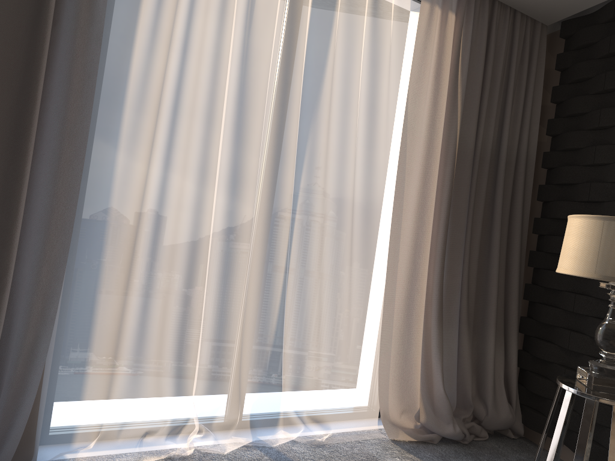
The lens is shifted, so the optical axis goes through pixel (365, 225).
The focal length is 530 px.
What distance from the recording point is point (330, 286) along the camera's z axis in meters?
2.64

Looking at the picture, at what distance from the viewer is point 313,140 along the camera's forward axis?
2.53m

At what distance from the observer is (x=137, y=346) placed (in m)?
2.18

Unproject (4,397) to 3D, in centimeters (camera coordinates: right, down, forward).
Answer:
(-124, 59, 181)

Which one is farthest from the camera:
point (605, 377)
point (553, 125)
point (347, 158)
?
point (553, 125)

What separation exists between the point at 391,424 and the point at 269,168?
4.82ft

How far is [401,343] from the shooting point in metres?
2.83

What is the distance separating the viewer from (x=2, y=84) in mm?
1774

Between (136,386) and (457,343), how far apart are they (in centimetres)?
166

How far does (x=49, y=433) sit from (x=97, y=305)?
517 millimetres

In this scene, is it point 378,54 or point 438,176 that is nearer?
point 378,54

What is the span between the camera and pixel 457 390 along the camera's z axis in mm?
2962

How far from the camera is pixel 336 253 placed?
263 cm

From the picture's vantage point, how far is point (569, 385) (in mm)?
1948

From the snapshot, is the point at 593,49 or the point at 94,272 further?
the point at 593,49

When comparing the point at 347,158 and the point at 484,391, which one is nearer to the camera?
the point at 347,158

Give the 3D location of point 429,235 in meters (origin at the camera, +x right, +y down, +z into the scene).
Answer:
(0.34, 0.06, 2.82)

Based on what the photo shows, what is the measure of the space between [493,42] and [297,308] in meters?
1.87

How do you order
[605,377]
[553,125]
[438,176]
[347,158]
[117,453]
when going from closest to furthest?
[605,377] < [117,453] < [347,158] < [438,176] < [553,125]

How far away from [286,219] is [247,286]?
0.35 metres

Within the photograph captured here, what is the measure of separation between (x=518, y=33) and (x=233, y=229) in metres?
2.06

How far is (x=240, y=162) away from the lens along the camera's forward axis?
231 cm

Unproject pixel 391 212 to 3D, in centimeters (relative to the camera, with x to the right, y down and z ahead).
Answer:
(14, -7, 281)
